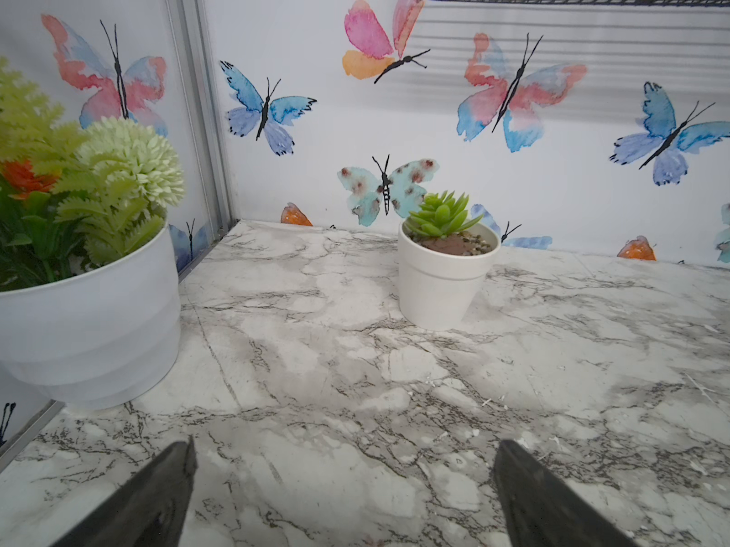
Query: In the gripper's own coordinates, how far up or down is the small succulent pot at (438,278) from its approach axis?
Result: down by 3.3 centimetres
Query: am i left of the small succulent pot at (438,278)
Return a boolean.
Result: true
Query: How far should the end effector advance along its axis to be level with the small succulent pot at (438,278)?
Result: 17.8 centimetres
